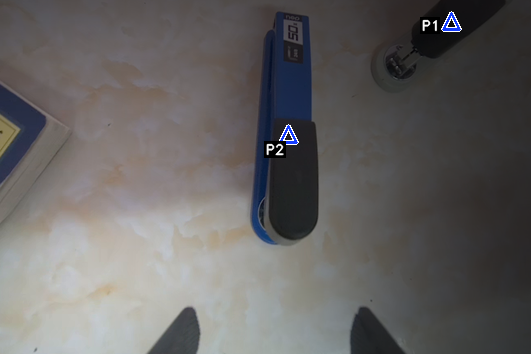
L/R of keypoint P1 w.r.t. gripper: Right
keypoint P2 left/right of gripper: Right
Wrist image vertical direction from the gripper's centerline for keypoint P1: Up
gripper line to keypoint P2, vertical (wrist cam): Up 3 centimeters
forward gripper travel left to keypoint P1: 12 centimeters
